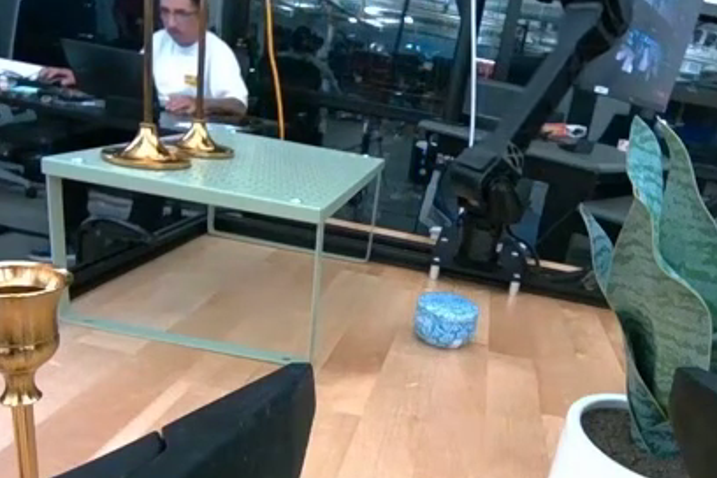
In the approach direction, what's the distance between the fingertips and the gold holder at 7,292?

77 millimeters

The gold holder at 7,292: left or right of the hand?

Left

